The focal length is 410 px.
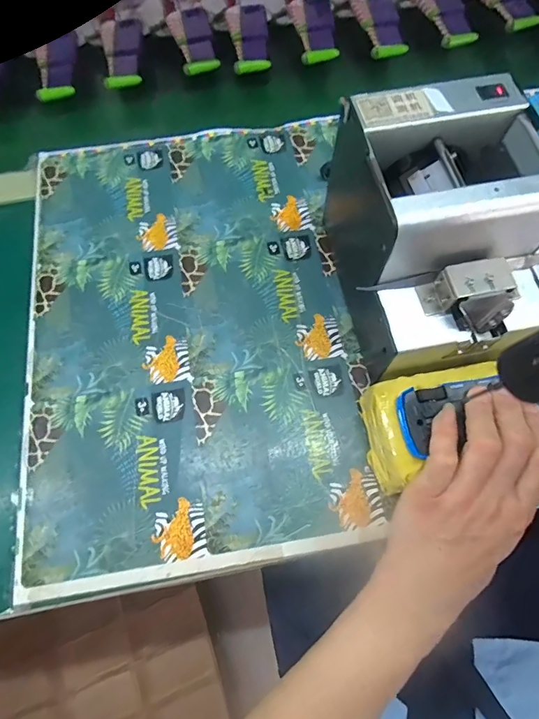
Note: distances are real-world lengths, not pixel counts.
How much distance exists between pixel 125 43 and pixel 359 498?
1.945 feet

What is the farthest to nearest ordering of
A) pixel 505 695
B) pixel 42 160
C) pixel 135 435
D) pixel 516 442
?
pixel 42 160 → pixel 505 695 → pixel 135 435 → pixel 516 442

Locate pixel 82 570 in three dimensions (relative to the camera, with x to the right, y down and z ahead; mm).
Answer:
(-142, 161, 313)

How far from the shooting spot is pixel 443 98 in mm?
291

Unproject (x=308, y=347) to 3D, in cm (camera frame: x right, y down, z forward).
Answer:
(3.6, -1.1, 38.1)

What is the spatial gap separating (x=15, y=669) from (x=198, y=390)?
79.3cm

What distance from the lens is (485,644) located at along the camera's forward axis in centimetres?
44.6

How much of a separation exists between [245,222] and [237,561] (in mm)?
321

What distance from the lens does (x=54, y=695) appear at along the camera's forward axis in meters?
0.776

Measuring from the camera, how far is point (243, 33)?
0.519m

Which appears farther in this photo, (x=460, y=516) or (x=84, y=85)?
(x=84, y=85)

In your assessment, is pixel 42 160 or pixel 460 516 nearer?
pixel 460 516

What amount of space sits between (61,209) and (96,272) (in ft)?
0.310

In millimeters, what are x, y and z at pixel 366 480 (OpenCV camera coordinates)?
(79, 99, 336)

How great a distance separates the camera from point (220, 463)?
341mm

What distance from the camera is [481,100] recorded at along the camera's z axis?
0.290 m

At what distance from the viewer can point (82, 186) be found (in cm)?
45.0

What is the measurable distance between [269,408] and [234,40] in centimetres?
47.4

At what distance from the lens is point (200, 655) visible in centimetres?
81.3

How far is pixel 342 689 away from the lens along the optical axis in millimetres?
288

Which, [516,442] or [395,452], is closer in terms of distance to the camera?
[516,442]

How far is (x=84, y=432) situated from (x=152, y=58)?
49.3cm

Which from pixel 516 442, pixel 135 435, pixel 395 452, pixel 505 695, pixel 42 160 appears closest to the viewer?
pixel 516 442
